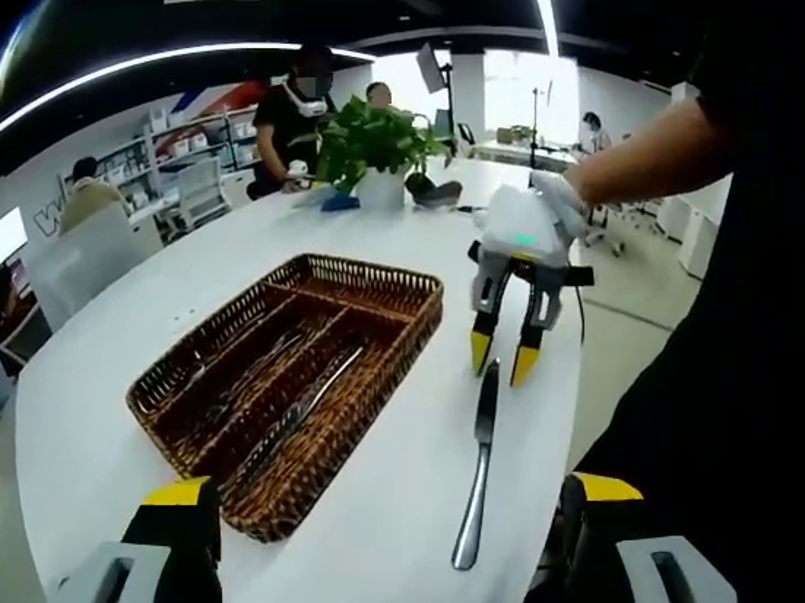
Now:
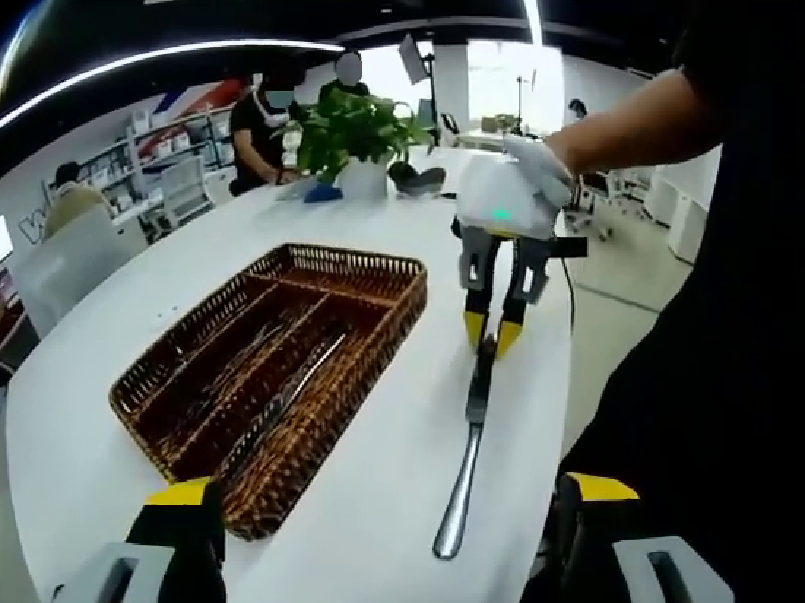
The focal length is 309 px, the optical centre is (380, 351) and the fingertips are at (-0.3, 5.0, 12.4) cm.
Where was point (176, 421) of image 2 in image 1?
[193, 423]
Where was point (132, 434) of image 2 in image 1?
[150, 435]
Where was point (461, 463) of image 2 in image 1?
[472, 482]
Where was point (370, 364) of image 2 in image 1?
[387, 377]
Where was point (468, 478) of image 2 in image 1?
[479, 496]
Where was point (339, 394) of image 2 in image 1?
[357, 406]
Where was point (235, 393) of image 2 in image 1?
[255, 401]
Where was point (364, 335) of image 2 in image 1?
[381, 349]
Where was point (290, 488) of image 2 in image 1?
[306, 494]
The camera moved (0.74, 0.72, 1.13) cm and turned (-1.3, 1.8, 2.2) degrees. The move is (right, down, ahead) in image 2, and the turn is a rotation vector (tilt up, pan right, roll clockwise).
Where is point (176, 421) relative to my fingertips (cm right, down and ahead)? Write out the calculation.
Same point in image 1: (193, 423)
Lens distortion: too large to triangulate
Estimated depth ≈ 27.4 cm
Right of the camera ≈ -22.0 cm
Down from the camera ≈ 7.6 cm
From the fingertips = (right, down, depth) − fingertips = (-22.0, 7.6, 27.4) − (-0.3, 5.0, 12.4) = (-21.7, 2.6, 15.0) cm
Would the fingertips close on that exact spot? no
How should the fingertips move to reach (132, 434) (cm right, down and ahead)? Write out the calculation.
Same point in image 1: (150, 435)
Lens distortion: too large to triangulate
Estimated depth ≈ 21.2 cm
Right of the camera ≈ -23.3 cm
Down from the camera ≈ 7.8 cm
From the fingertips = (right, down, depth) − fingertips = (-23.3, 7.8, 21.2) − (-0.3, 5.0, 12.4) = (-23.0, 2.8, 8.8) cm
Would the fingertips close on that exact spot? no
